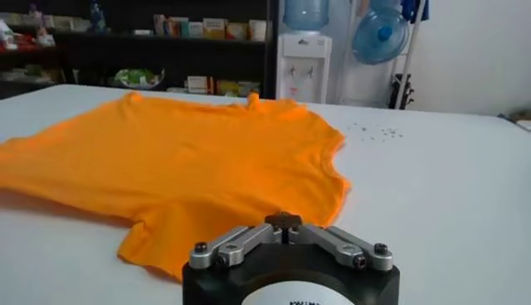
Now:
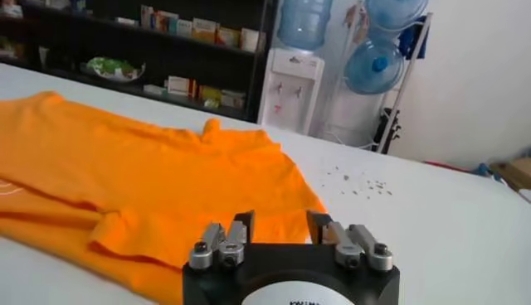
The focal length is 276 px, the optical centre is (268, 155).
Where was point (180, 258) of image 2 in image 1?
[255, 185]
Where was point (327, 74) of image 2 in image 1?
[335, 51]
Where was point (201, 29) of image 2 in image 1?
[211, 28]
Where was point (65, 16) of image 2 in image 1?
[88, 37]
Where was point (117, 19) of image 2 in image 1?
[134, 31]
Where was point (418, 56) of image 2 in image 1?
[422, 19]
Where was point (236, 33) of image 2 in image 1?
[244, 26]
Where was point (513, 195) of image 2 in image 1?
[511, 126]
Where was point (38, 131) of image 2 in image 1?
[125, 126]
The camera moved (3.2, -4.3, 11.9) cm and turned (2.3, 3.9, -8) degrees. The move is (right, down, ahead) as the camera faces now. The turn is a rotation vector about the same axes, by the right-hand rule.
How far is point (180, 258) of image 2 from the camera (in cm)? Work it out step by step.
In image 1: (255, 185)
Lens distortion: small
Corrected for the turn = (255, 185) rotated by (-2.3, -3.9, 8) degrees = (231, 193)
Parallax in y = 193 − 258 = -65 px
Pixels from centre = 193 − 155 = 38 px
Depth = (focal length × move down − pixels from centre × move ahead) / parallax = (276 × (-4.3) − 38 × 11.9) / (-65) = (-1186.8 − 452.2) / (-65) = -1639 / (-65) = 25.2 cm
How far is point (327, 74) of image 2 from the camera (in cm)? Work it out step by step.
In image 1: (335, 51)
Lens distortion: small
Corrected for the turn = (335, 51) rotated by (-2.3, -3.9, 8) degrees = (327, 74)
Parallax in x = 327 − 327 = 0 px, too small to triangulate
Estimated depth ≈ 167.6 cm
